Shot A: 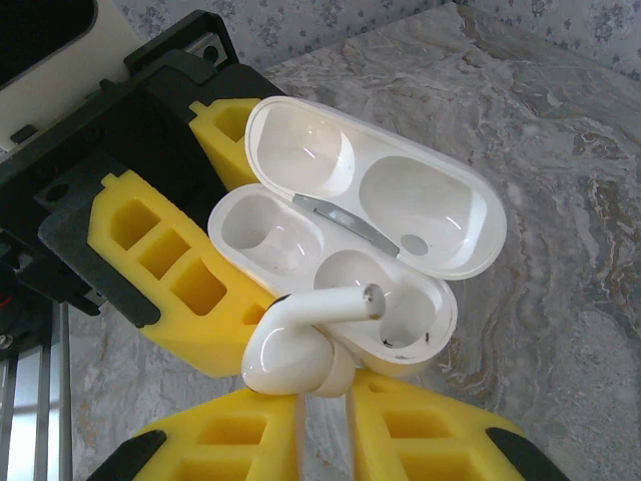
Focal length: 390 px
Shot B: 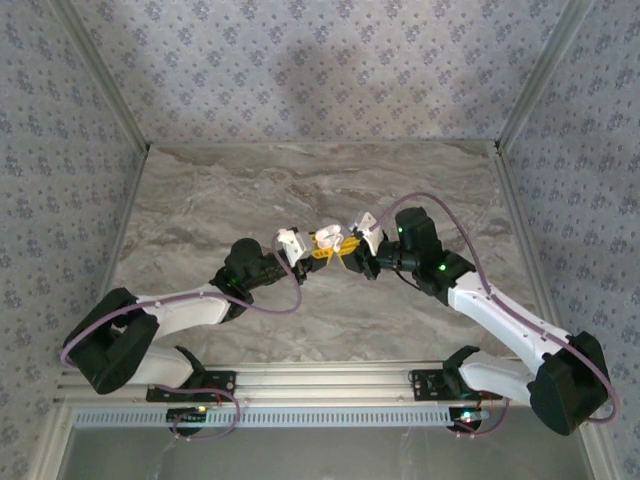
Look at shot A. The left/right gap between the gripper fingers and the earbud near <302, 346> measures 0.5 cm left.
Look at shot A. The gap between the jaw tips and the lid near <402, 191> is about 5.0 cm.
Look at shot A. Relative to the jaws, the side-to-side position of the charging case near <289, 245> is 0.8 cm left.
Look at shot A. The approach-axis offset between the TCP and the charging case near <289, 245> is 0.5 cm.
